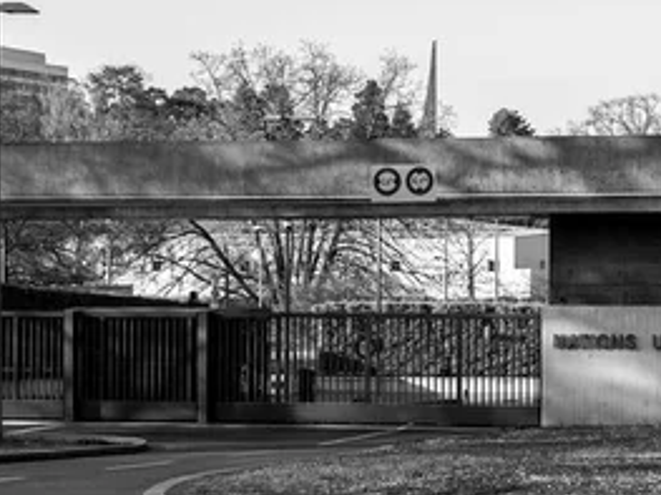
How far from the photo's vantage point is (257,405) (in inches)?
1519

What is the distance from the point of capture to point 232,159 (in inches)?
1487

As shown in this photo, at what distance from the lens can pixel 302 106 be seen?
7207 cm

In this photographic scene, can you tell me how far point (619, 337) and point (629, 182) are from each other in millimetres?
3222

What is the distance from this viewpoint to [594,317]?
35.2m

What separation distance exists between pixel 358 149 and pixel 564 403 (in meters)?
6.60

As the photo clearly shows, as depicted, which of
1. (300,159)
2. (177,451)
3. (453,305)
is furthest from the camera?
(453,305)

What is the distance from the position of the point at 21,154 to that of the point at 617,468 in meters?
21.3

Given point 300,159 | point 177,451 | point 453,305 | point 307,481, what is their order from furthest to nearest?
point 453,305 > point 300,159 > point 177,451 > point 307,481

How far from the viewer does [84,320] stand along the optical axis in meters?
39.4

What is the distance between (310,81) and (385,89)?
387cm

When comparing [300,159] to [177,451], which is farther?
[300,159]

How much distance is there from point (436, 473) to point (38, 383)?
2134 centimetres

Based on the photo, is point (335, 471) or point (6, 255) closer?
point (335, 471)

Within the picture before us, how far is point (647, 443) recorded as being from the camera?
25.7m

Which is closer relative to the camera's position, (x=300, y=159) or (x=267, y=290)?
(x=300, y=159)

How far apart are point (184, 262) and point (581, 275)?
109 ft

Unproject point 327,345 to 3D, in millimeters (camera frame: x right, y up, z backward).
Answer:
(-51, -2015, -38477)

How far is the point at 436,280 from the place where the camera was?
75.3 meters

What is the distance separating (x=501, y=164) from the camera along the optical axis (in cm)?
3664

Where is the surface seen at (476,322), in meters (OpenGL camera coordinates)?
(2.92, -1.51, -37.39)

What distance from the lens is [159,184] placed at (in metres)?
38.2

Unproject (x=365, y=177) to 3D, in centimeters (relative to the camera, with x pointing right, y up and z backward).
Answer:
(70, 141, -3743)
